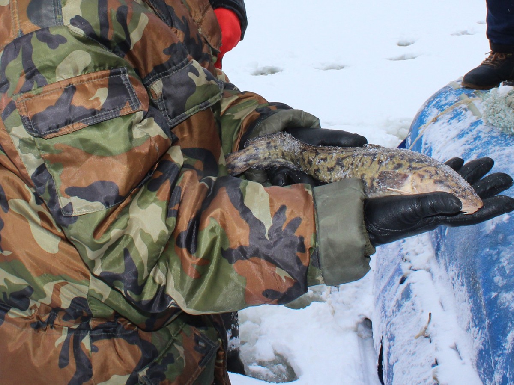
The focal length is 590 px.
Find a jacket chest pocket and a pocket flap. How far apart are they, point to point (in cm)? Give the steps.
Jacket chest pocket: pixel (87, 140), depth ~ 79.6 cm
Pocket flap: pixel (80, 102), depth ~ 79.1 cm
Gap across the image ~ 5.0 cm
Depth gap = 79.6 - 79.1 = 0.5 cm
Total distance = sqrt(gap across the image**2 + depth gap**2) = sqrt(5.0**2 + 0.5**2) = 5.0 cm
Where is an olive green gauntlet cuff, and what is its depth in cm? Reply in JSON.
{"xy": [342, 232], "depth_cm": 83.8}
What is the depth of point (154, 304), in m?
0.835
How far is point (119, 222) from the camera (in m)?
0.812
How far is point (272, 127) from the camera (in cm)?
120.3
